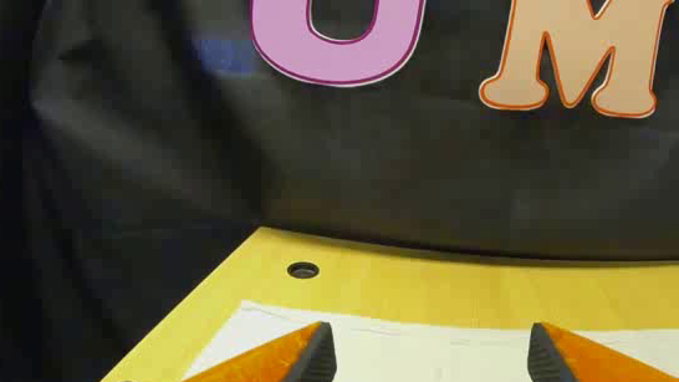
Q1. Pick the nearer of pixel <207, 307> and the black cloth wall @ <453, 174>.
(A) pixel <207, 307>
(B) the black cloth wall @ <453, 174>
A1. A

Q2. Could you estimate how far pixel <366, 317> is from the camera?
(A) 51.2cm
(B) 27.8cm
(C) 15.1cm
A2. A

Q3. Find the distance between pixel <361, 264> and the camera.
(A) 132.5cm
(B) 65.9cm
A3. B

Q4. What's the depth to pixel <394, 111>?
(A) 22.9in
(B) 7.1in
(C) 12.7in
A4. A

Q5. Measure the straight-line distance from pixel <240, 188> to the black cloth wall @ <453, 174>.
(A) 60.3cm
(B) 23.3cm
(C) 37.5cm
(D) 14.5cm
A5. C

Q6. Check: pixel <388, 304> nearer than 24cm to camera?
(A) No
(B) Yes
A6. A

